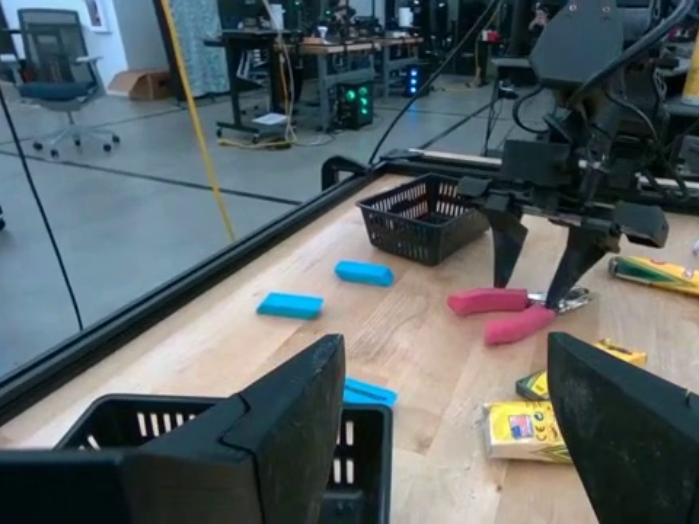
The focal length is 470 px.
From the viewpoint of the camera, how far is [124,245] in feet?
8.847

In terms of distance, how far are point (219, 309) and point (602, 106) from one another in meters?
0.358

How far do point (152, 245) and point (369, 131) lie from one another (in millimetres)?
3127

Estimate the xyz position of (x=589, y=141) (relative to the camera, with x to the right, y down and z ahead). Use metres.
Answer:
(0.187, -0.094, 0.351)

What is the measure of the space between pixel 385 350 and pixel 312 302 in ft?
0.277

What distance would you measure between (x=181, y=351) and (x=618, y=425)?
0.353 m

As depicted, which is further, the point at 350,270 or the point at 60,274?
the point at 60,274

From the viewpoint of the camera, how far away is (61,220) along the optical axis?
3020mm

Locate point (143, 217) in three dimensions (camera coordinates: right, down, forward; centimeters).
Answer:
(-126.2, -27.4, 305.6)

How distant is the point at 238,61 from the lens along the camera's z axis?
4814 mm

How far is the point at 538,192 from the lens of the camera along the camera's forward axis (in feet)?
1.224

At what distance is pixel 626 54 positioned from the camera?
30.8 centimetres

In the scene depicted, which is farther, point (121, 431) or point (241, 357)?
point (241, 357)

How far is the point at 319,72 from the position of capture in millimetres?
4919

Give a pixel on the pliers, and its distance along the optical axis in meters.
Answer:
(503, 303), 0.409 meters

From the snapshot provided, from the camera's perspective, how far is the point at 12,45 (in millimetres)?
4443

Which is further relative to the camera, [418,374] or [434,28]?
[434,28]

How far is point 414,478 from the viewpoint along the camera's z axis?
0.862 ft
